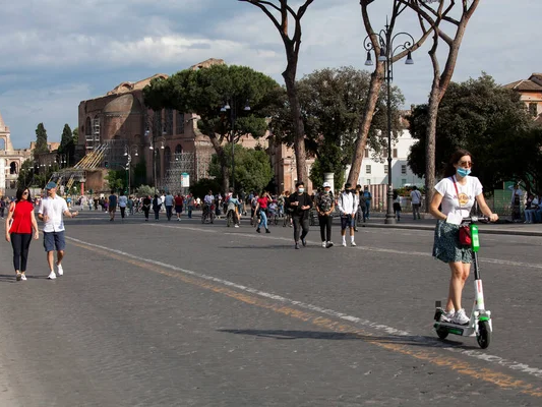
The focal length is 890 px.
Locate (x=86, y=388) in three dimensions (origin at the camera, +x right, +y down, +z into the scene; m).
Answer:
(-1.25, 1.25, 6.01)

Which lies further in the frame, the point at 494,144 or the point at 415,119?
the point at 415,119

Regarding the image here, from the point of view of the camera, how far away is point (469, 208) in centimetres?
735

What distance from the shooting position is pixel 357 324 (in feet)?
27.6

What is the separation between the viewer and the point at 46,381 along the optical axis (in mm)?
6272

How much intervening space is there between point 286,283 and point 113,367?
5937 mm

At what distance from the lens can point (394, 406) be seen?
522 cm

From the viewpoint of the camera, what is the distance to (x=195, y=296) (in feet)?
36.5

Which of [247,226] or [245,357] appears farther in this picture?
[247,226]

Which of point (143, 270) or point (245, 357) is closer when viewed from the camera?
point (245, 357)

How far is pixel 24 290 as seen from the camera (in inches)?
494

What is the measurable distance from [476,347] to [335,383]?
1.69 metres

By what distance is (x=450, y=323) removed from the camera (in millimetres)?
7206

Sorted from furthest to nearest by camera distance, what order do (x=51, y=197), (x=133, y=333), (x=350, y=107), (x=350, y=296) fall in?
1. (x=350, y=107)
2. (x=51, y=197)
3. (x=350, y=296)
4. (x=133, y=333)

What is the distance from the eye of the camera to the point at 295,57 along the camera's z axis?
126 feet

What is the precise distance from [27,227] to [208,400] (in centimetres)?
923

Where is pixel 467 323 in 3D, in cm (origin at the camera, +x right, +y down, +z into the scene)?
(158, 96, 713)

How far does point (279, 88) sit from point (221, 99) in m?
6.03

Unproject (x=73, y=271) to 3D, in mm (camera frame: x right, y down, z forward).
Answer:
(-3462, 1187, 15577)

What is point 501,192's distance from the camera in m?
41.0

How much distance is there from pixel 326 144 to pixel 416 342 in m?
50.4

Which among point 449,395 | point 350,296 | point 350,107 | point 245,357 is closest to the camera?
point 449,395

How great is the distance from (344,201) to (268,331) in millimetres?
13075
